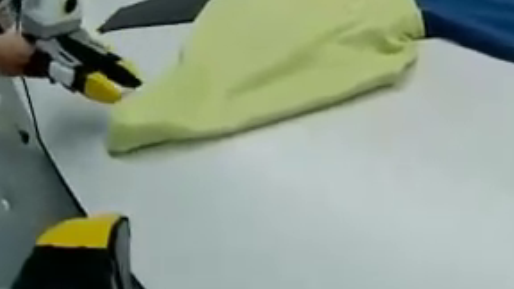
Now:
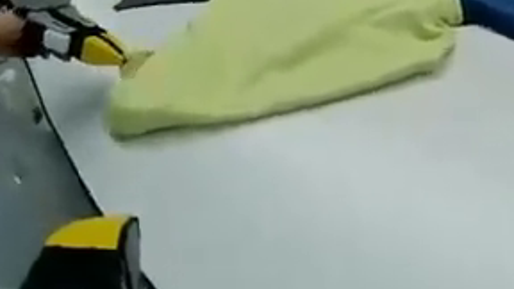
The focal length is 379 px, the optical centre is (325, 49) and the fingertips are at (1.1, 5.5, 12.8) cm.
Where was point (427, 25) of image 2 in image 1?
[391, 40]
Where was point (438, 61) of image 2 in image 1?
[399, 74]
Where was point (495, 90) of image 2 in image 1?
[454, 97]
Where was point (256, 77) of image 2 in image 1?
[235, 94]
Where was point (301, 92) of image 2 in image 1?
[275, 107]
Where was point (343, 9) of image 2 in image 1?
[314, 28]
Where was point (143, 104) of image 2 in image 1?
[136, 120]
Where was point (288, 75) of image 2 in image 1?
[264, 91]
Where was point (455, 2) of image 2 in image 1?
[418, 17]
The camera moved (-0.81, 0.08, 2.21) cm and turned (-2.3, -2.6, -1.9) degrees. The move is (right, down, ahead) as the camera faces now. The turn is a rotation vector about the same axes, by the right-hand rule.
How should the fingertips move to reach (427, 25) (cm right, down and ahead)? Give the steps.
Match in image 1: (391, 40)
Lens distortion: too large to triangulate
Depth by eye ≈ 28.1 cm
Right of the camera ≈ 7.8 cm
Down from the camera ≈ -1.8 cm
From the fingertips = (right, down, depth) − fingertips = (7.8, -1.8, 28.1) − (1.1, 5.5, 12.8) = (6.7, -7.3, 15.3) cm
Would the fingertips close on that exact spot? no
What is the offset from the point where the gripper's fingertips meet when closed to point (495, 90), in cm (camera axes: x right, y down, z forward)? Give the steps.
Match in image 1: (454, 97)
Lens distortion: too large to triangulate
Depth by eye ≈ 22.3 cm
Right of the camera ≈ 10.8 cm
Down from the camera ≈ 2.6 cm
From the fingertips = (right, down, depth) − fingertips = (10.8, 2.6, 22.3) − (1.1, 5.5, 12.8) = (9.7, -2.9, 9.5) cm
Would the fingertips close on that exact spot? no
